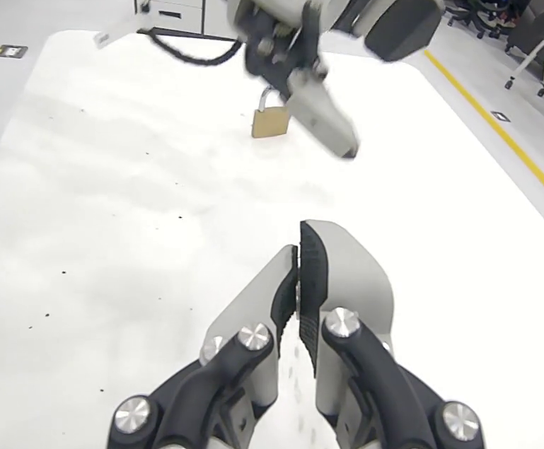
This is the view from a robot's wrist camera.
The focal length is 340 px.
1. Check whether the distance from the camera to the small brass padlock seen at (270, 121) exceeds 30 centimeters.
Yes
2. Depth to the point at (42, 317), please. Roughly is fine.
23 centimeters
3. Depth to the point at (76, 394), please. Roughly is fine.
20 centimeters
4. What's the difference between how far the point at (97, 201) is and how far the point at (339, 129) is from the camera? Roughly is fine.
12 centimeters
